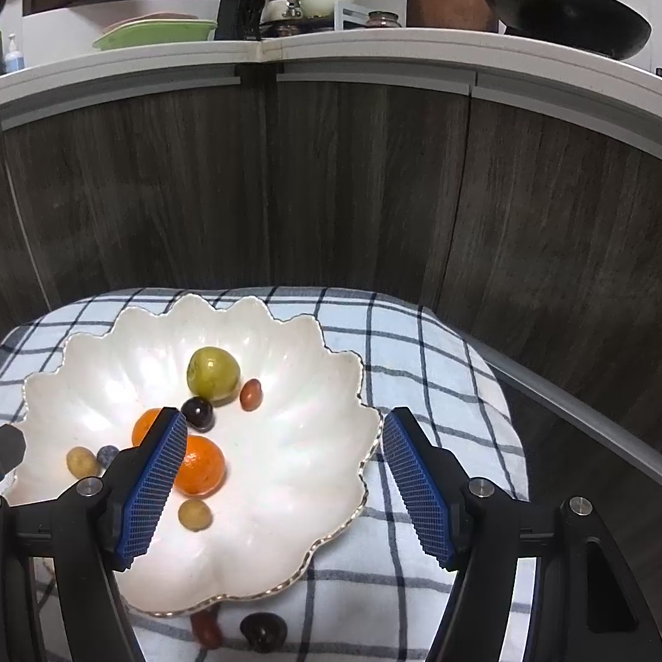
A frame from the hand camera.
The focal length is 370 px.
Q: If the image is read out row by row starting from the top, is the dark fruit at column 264, row 630 reached after the green fruit at column 213, row 371?
A: yes
Q: If the robot must leave behind whichever item appears nearer the top of the photo, which of the green fruit at column 213, row 371 or the dark fruit at column 264, row 630 does it take?
A: the dark fruit
Q: If a function returns true when its first argument is farther from the camera, does `check(the dark fruit at column 264, row 630, the green fruit at column 213, row 371)` return true?
A: no
